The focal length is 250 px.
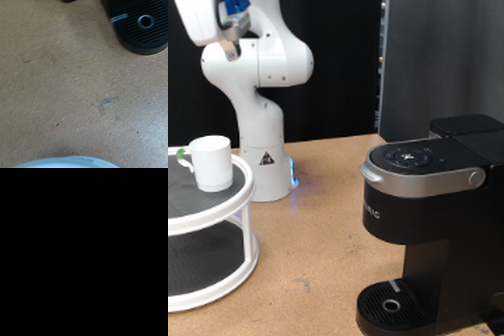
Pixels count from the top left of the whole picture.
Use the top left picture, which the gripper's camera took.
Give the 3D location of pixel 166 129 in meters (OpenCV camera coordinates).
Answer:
(0.152, 0.083, 0.454)

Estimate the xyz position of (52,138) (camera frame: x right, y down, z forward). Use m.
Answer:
(-0.059, 0.103, 0.470)

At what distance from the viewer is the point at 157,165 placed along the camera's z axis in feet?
1.445

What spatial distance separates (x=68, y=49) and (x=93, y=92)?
4.16 inches

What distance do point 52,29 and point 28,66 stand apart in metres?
0.093

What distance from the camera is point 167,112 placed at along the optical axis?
0.462 meters

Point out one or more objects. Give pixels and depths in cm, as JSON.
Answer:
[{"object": "counter", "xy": [57, 84], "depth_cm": 49.7}]

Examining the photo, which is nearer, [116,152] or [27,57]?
[116,152]

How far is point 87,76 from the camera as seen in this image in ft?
1.623

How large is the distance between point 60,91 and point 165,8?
0.858ft

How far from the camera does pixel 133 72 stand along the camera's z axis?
0.487 metres

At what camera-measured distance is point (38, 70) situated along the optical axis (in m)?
0.509

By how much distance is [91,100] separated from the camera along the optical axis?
482 millimetres

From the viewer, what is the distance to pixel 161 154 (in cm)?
44.4

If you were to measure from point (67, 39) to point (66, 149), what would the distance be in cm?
22.1

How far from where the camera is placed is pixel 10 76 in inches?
20.13

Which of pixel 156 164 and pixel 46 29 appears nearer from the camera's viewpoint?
pixel 156 164

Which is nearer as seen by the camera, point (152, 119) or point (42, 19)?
point (152, 119)
